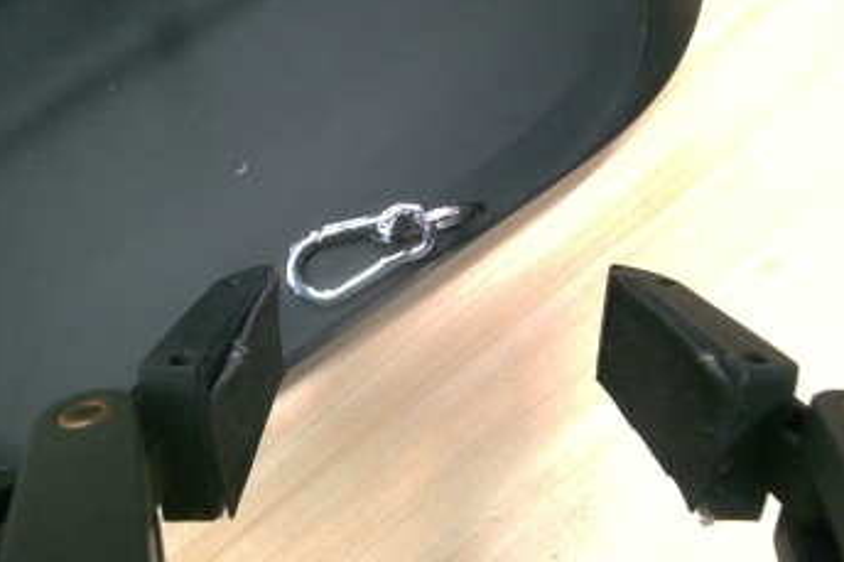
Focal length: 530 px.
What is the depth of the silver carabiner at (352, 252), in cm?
17.1
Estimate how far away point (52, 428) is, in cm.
6.3
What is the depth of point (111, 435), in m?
0.06
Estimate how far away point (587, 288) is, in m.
0.18
